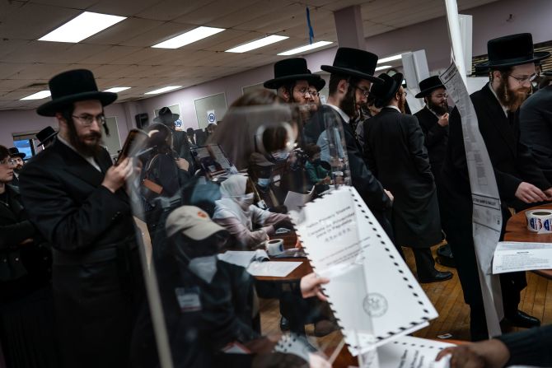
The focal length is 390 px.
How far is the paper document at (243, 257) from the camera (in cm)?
69.4
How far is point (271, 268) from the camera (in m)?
0.825
